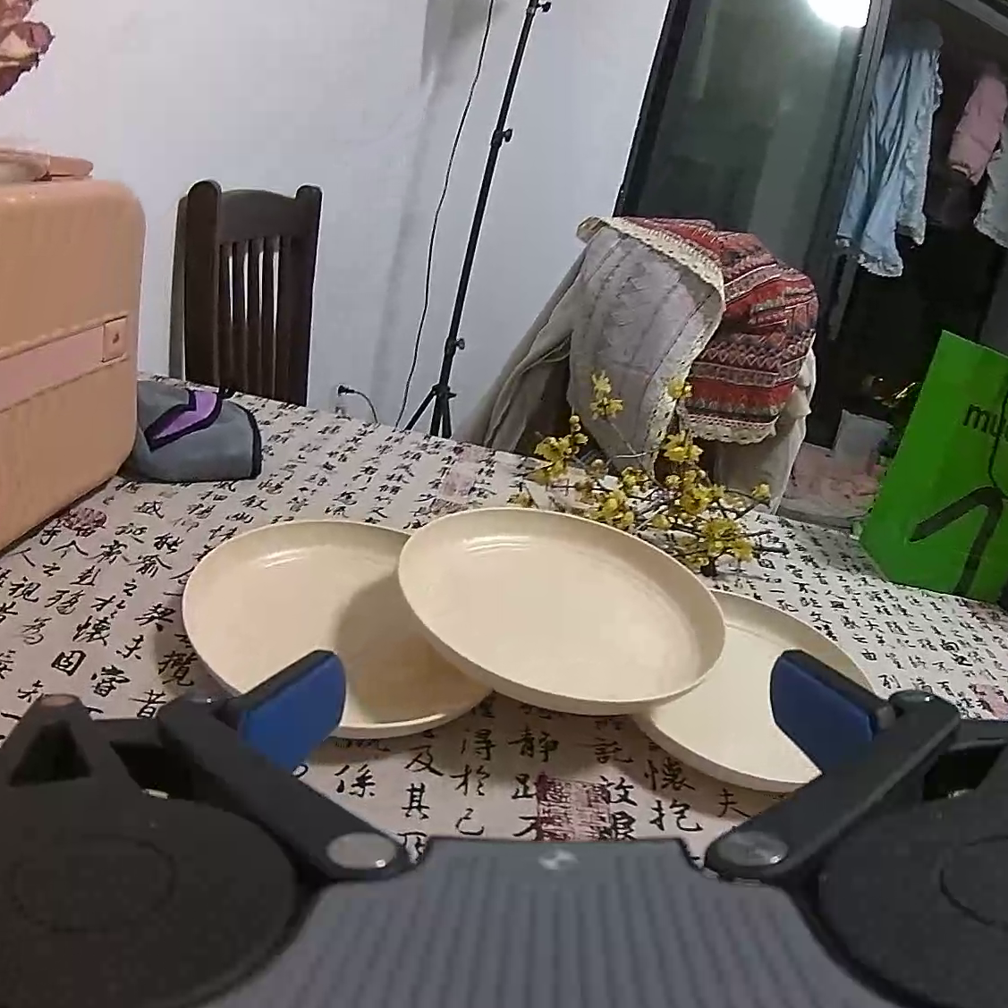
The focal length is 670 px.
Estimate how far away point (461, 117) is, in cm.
160.5
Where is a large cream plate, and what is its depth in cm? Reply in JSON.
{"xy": [563, 613], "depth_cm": 42.3}
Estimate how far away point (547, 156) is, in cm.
168.2
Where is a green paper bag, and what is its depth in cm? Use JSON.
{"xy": [966, 483], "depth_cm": 63.0}
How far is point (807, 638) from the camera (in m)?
0.481
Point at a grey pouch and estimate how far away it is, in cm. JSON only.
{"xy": [196, 435], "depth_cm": 54.7}
